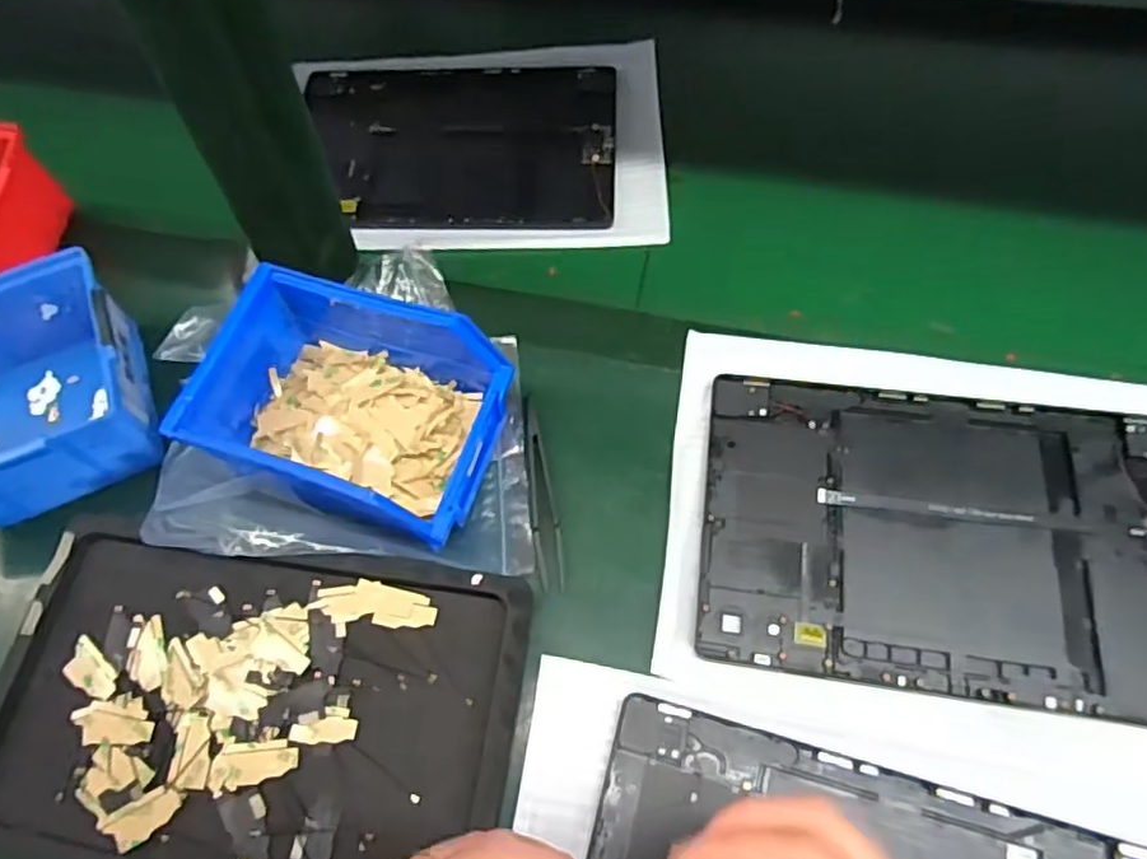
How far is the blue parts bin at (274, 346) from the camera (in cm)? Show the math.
Edges: (208, 346), (493, 456)
Actual size across the line of sight ≈ 16.0 cm
Size in the image = sqrt((493 - 208)^2 + (456 - 346)^2) = 305 px
Focal length ≈ 730 px
Depth = focal length * actual size / size in the image = 730 * 16.0 / 305 = 38.3 cm
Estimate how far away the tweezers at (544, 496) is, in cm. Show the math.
Edges: (530, 400), (545, 595)
Actual size across the line of sight ≈ 10.4 cm
Size in the image = sqrt((545 - 530)^2 + (595 - 400)^2) = 196 px
Depth = focal length * actual size / size in the image = 730 * 10.4 / 196 = 38.7 cm
